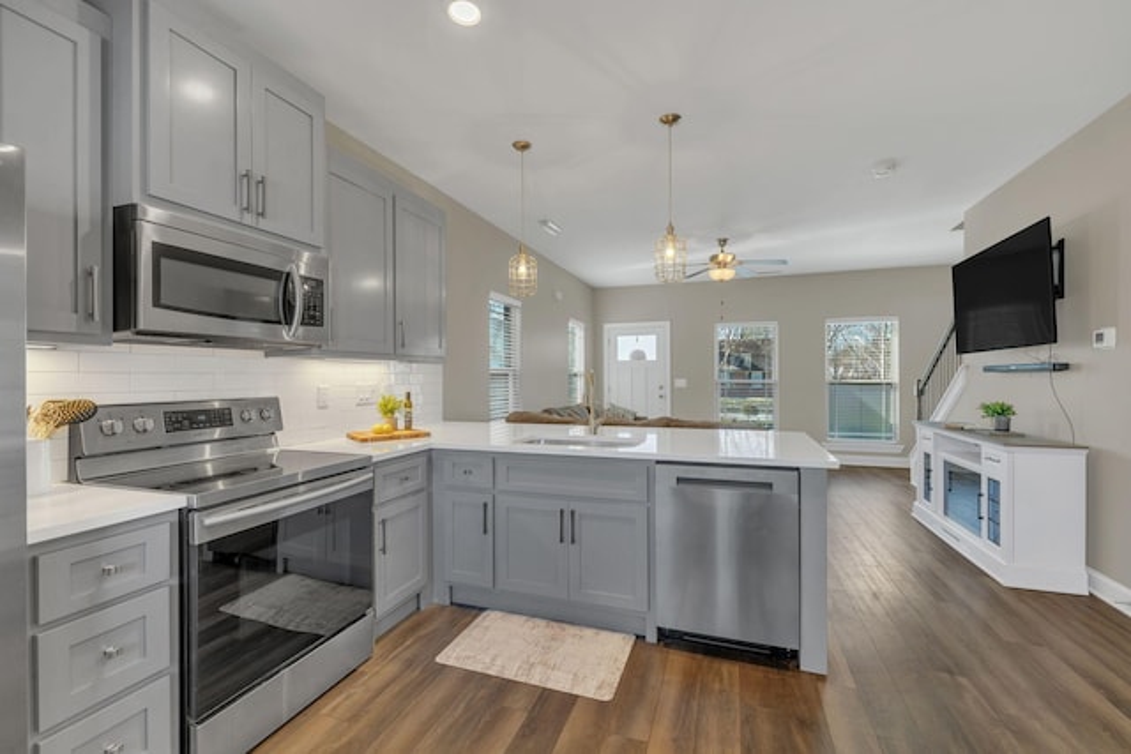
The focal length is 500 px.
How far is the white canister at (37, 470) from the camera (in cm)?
152.0
